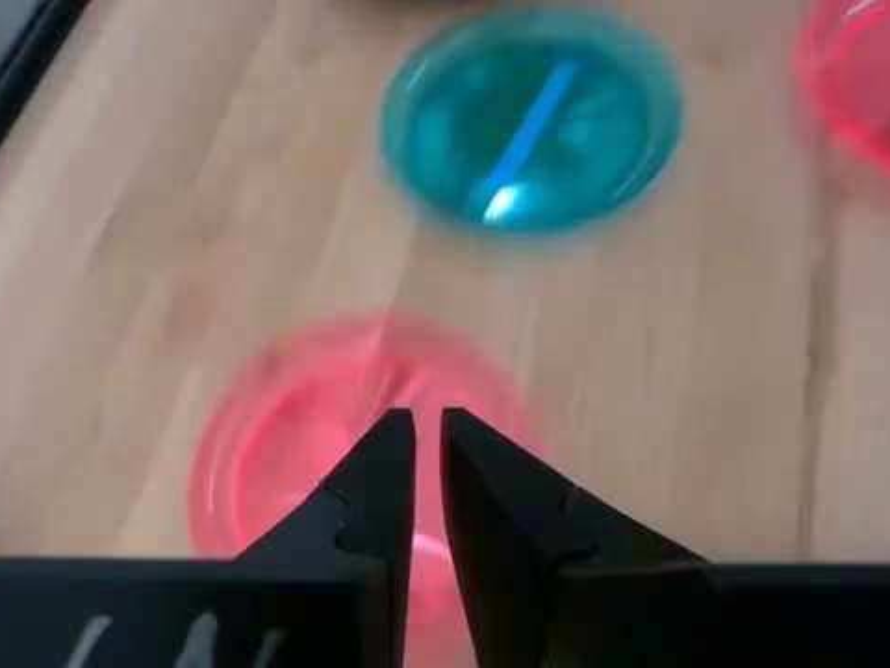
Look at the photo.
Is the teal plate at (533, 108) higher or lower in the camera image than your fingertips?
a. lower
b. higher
b
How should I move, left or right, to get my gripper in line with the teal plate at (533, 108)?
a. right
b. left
a
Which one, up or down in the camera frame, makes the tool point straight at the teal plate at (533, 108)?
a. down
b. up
b
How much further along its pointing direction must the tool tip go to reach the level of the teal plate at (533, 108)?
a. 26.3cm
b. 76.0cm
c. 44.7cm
a
